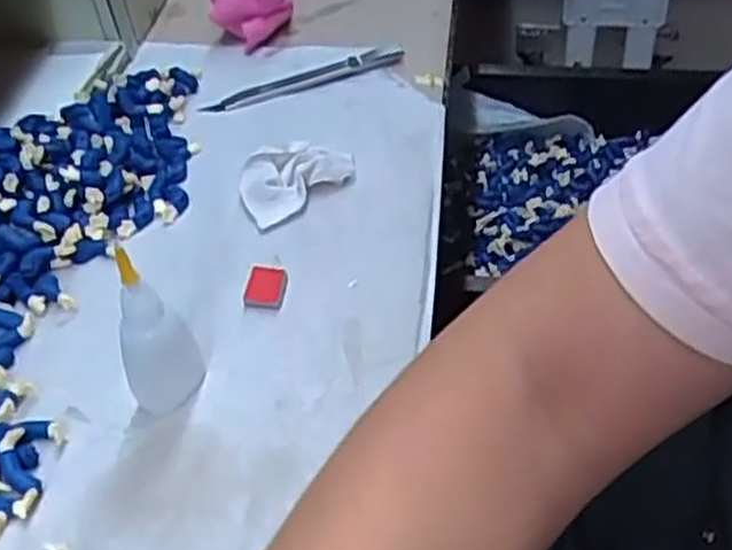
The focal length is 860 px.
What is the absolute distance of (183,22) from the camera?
66.0 cm

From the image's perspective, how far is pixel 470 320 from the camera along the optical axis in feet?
0.971

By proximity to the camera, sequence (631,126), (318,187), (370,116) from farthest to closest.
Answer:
(631,126) > (370,116) > (318,187)

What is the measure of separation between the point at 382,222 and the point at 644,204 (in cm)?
21.3

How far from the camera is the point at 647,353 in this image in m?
0.265

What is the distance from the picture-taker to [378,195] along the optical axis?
477 millimetres

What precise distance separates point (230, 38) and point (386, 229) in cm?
22.7

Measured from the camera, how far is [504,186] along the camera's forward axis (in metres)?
0.815

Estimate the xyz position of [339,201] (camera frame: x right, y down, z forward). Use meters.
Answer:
(-0.015, -0.041, 0.481)

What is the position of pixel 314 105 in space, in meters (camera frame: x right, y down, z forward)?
(-0.032, -0.107, 0.546)

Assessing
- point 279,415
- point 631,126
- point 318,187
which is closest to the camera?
point 279,415

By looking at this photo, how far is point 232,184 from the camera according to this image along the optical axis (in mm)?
491

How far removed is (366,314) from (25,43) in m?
0.324

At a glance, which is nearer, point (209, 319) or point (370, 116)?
point (209, 319)

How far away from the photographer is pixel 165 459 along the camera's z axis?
0.372 m

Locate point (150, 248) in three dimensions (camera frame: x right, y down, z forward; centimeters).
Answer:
(-11.3, -1.4, 45.9)

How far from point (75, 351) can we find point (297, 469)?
0.434ft

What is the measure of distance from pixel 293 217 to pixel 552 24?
4.683ft

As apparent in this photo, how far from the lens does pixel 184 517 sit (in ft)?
1.167

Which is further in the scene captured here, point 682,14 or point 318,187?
point 682,14

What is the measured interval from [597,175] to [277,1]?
380 millimetres

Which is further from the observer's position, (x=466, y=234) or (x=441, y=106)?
(x=466, y=234)

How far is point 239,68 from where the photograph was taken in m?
0.572
